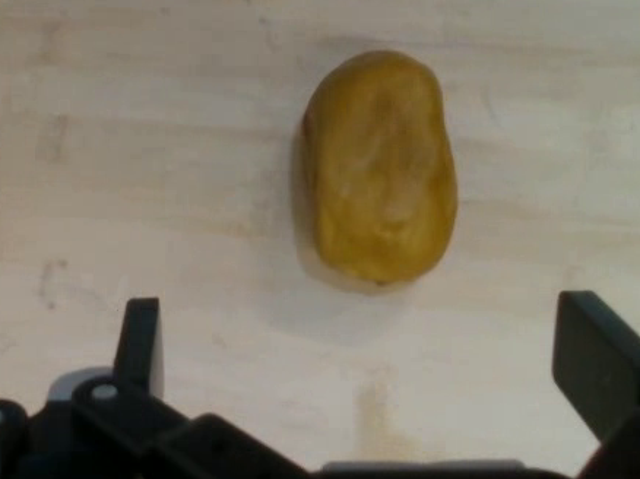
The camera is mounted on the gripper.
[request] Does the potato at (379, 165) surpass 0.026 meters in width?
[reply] yep
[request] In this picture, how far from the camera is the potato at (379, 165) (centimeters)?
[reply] 33.8 centimeters
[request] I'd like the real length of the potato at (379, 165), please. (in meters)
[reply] 0.094 meters
